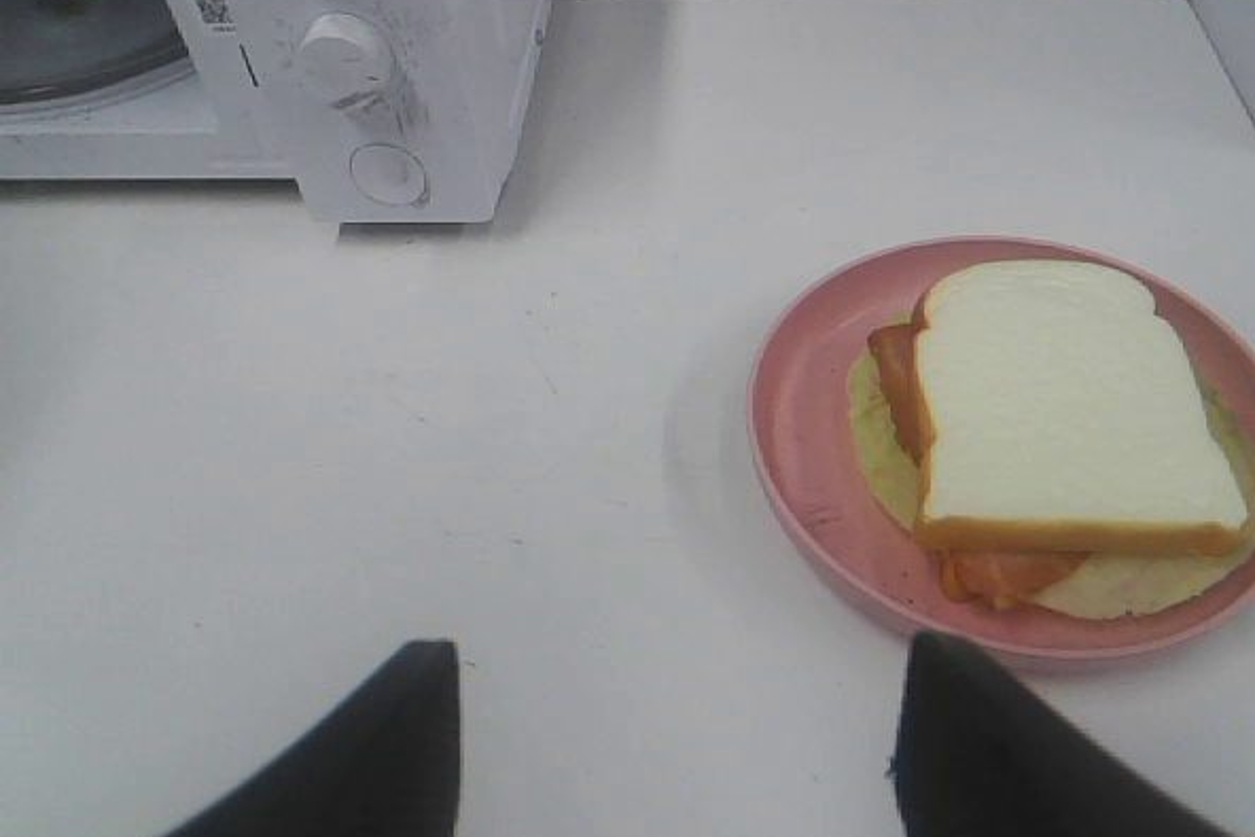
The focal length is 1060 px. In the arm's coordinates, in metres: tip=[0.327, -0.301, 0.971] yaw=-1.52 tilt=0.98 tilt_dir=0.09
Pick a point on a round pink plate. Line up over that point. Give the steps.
Round pink plate: pixel (817, 469)
Going straight down, the gripper lands: below the image
Error right in the image: about 0.051 m
Error up in the image: about 0.193 m
Image right, in the arm's axes = (cos(yaw), sin(yaw)) = (cos(-1.52), sin(-1.52)) = (0.051, -0.999)
Image up, in the arm's axes = (-sin(yaw), cos(yaw)) = (0.999, 0.051)
Move = error right * image right + error up * image up = 0.051 * (0.051, -0.999) + 0.193 * (0.999, 0.051) = (0.195, -0.041) m
Target = tip + move = (0.327, -0.301) + (0.195, -0.041) = (0.522, -0.342) m
Length of the move = sqrt(0.195^2 + (-0.041)^2) = 0.199 m
Already lined up (within 0.02 m)? 0.199 >= 0.02, so no
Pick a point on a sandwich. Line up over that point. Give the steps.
Sandwich: pixel (1071, 416)
Going straight down, the gripper lands: below the image
Error right in the image: about 0.137 m
Error up in the image: about 0.182 m
Image right, in the arm's axes = (cos(yaw), sin(yaw)) = (cos(-1.52), sin(-1.52)) = (0.051, -0.999)
Image up, in the arm's axes = (-sin(yaw), cos(yaw)) = (0.999, 0.051)
Move = error right * image right + error up * image up = 0.137 * (0.051, -0.999) + 0.182 * (0.999, 0.051) = (0.189, -0.128) m
Target = tip + move = (0.327, -0.301) + (0.189, -0.128) = (0.516, -0.429) m
Length of the move = sqrt(0.189^2 + (-0.128)^2) = 0.228 m
Already lined up (within 0.02 m)? 0.228 >= 0.02, so no
